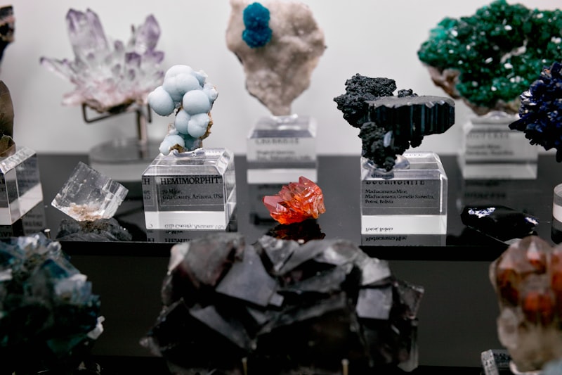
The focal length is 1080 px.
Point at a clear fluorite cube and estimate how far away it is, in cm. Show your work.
Position in the image: (89, 195)
Endpoints: (55, 197), (126, 194)
Size in pixels = sqrt((126 - 55)^2 + (197 - 194)^2) = 71 px
Actual size: about 4.0 cm
Distance = focal length * actual size / size in pixels = 1080 * 4.0 / 71 = 60.8 cm
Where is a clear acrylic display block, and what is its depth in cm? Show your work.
Position in the image: (190, 191)
Endpoints: (144, 204), (234, 177)
Size in pixels = sqrt((234 - 144)^2 + (204 - 177)^2) = 94 px
Actual size: about 5.1 cm
Distance = focal length * actual size / size in pixels = 1080 * 5.1 / 94 = 58.6 cm
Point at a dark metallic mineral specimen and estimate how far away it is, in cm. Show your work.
Position in the image: (282, 309)
Endpoints: (164, 305), (415, 314)
Size in pixels = sqrt((415 - 164)^2 + (314 - 305)^2) = 251 px
Actual size: about 12.1 cm
Distance = focal length * actual size / size in pixels = 1080 * 12.1 / 251 = 52.1 cm
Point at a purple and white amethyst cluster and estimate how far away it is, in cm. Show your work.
Position in the image: (109, 64)
Endpoints: (41, 57), (162, 70)
Size in pixels = sqrt((162 - 41)^2 + (70 - 57)^2) = 122 px
Actual size: about 7.7 cm
Distance = focal length * actual size / size in pixels = 1080 * 7.7 / 122 = 68.2 cm
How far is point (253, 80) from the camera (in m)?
0.67
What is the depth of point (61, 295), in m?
0.51
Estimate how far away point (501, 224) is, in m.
0.58
